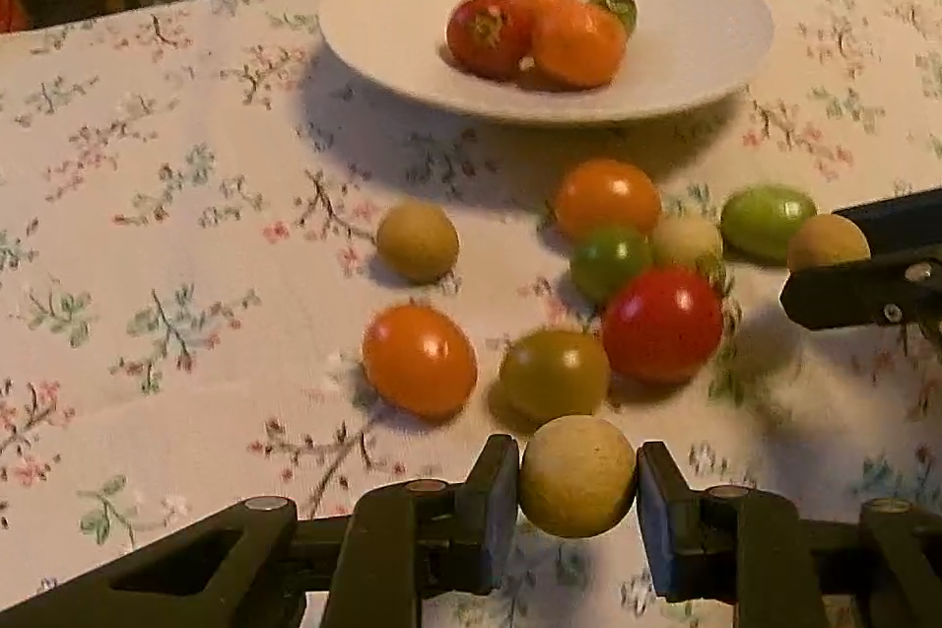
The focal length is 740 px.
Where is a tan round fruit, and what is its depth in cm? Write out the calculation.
Position in the image: (577, 465)
Endpoints: (576, 415), (576, 538)
Span in the image = 538 − 415 = 123 px
Actual span ≈ 2.5 cm
Distance from the camera = focal length × actual span / span in the image = 740 × 2.5 / 123 = 15.0 cm
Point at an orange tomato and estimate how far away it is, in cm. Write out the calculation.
Position in the image: (419, 359)
Endpoints: (364, 334), (474, 384)
Span in the image = √((474 − 364)² + (384 − 334)²) = 121 px
Actual span ≈ 3.5 cm
Distance from the camera = focal length × actual span / span in the image = 740 × 3.5 / 121 = 21.4 cm
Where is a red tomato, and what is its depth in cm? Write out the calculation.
Position in the image: (665, 318)
Endpoints: (602, 325), (722, 325)
Span in the image = 722 − 602 = 120 px
Actual span ≈ 3.6 cm
Distance from the camera = focal length × actual span / span in the image = 740 × 3.6 / 120 = 22.2 cm
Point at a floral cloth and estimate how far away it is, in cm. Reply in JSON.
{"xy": [112, 292], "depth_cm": 23.6}
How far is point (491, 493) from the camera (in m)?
0.117
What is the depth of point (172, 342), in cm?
22.4
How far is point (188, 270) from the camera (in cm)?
24.6
